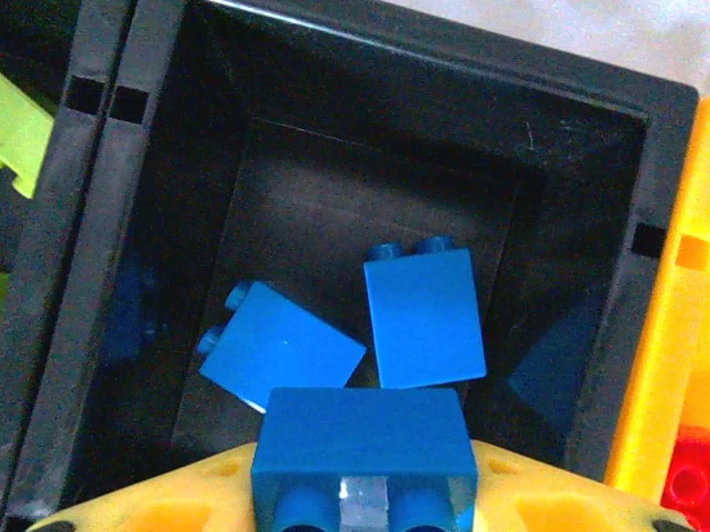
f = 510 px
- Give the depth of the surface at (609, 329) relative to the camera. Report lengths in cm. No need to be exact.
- It's 11 cm away.
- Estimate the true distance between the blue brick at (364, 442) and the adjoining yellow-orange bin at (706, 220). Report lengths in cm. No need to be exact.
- Roughly 9 cm in a straight line.
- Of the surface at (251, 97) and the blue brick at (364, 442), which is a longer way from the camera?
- That would be the surface at (251, 97).
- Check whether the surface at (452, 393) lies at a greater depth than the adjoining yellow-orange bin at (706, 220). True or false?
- False.
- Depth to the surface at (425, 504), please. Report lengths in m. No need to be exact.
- The camera is 0.07 m from the surface at (425, 504).
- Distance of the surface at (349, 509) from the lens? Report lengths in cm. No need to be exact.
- It's 7 cm away.
